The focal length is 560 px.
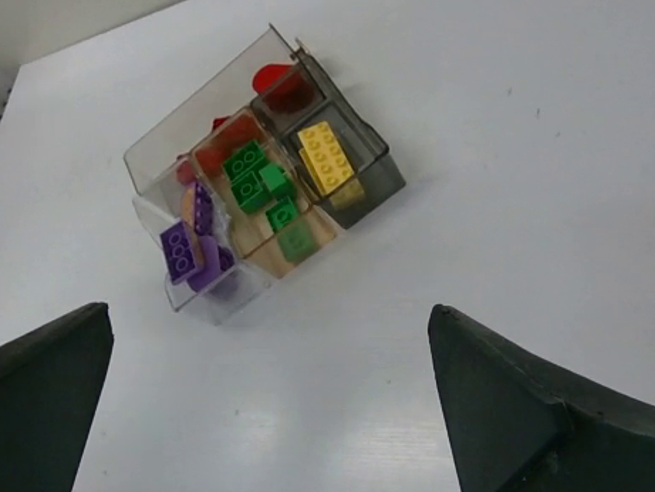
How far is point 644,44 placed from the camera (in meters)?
0.486

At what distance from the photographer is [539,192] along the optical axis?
47.2cm

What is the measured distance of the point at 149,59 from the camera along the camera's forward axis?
0.792m

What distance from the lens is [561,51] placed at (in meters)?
0.516

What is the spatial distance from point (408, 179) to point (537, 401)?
45.3 cm

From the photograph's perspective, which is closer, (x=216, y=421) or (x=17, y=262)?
(x=216, y=421)

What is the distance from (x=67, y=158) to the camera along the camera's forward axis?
781mm

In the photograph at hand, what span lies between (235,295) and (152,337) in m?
0.108

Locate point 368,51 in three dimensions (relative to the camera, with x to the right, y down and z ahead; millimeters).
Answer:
(45, -213, 616)

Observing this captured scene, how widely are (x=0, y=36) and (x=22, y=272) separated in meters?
0.456

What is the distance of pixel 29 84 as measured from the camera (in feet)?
3.007

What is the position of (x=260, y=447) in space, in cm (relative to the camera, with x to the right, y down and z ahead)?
(-5.9, 17.6, 48.4)

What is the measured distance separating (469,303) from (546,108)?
188 millimetres

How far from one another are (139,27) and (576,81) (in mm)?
638

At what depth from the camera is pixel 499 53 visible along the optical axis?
54.3 centimetres

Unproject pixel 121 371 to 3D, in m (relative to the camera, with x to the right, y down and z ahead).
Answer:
(-0.220, 0.134, 0.581)

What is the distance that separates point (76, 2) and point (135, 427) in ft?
2.157

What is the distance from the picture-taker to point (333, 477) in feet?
1.471

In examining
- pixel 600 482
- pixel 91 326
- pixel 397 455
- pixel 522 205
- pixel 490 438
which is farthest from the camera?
pixel 522 205

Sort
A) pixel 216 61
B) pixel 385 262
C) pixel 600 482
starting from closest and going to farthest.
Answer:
pixel 600 482, pixel 385 262, pixel 216 61

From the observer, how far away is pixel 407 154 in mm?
541

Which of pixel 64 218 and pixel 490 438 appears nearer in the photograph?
pixel 490 438

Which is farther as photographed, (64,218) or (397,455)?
(64,218)
